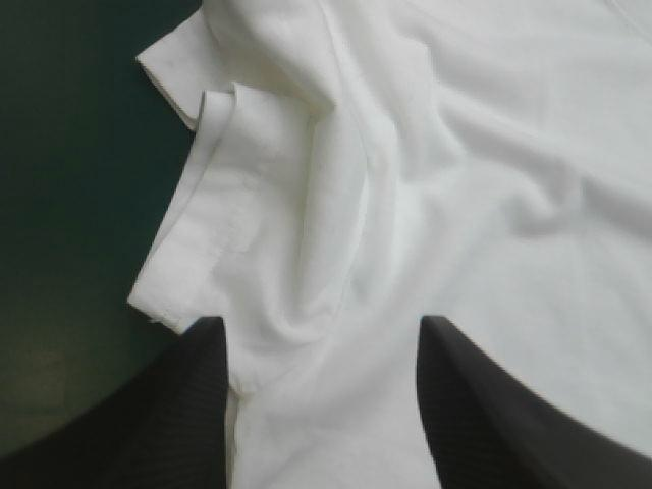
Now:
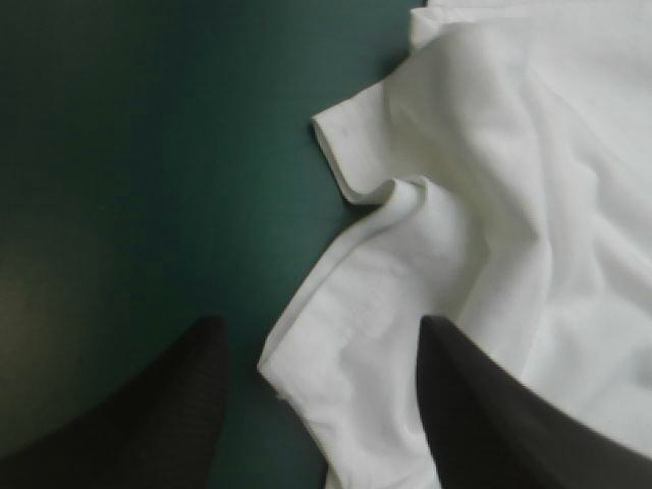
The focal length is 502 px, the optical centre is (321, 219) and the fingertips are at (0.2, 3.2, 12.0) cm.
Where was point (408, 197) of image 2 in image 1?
[222, 104]
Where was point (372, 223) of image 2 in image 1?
[204, 140]
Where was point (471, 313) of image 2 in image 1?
[311, 199]
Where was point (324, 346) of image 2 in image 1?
[193, 269]
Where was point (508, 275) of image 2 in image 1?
[328, 152]
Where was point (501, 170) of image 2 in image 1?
[288, 51]
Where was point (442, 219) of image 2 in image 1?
[263, 118]
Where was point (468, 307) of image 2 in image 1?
[309, 195]
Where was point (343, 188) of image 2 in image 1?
[184, 120]
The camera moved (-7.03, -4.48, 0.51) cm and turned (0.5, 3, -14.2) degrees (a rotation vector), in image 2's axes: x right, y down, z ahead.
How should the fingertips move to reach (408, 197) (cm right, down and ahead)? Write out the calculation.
Same point in image 1: (222, 104)
Lens distortion: small
With the camera's turn undone = (222, 104) rotated by (-0.5, -3, 14.2) degrees = (226, 83)
Disparity in x = 226 - 408 = -182 px
Pixels from centre = 226 - 321 = -95 px
Depth = (focal length * move right - pixels from centre * move ahead) / disparity = (502 * (-7.03) - (-95) * 0.51) / (-182) = (-3529.06 - (-48.45)) / (-182) = -3480.61 / (-182) = 19.1 cm
Right of the camera = (x - centre x) * depth / focal length = (408 - 321) * 19.1 / 502 = 3.3 cm
Down from the camera = (y - centre y) * depth / focal length = (197 - 219) * 19.1 / 502 = -0.8 cm
Offset = (right, down, depth) - fingertips = (3.3, -0.8, 19.1) - (0.2, 3.2, 12.0) = (3.1, -4.0, 7.1) cm
Between the fingers? no
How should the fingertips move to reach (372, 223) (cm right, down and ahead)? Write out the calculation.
Same point in image 1: (204, 140)
Lens distortion: small
With the camera's turn undone = (204, 140) rotated by (-0.5, -3, 14.2) degrees = (199, 114)
Disparity in x = 199 - 372 = -173 px
Pixels from centre = 199 - 321 = -122 px
Depth = (focal length * move right - pixels from centre * move ahead) / disparity = (502 * (-7.03) - (-122) * 0.51) / (-173) = (-3529.06 - (-62.22)) / (-173) = -3466.84 / (-173) = 20.0 cm
Right of the camera = (x - centre x) * depth / focal length = (372 - 321) * 20.0 / 502 = 2.0 cm
Down from the camera = (y - centre y) * depth / focal length = (223 - 219) * 20.0 / 502 = 0.2 cm
Offset = (right, down, depth) - fingertips = (2.0, 0.2, 20.0) - (0.2, 3.2, 12.0) = (1.8, -3.0, 8.0) cm
Between the fingers? no
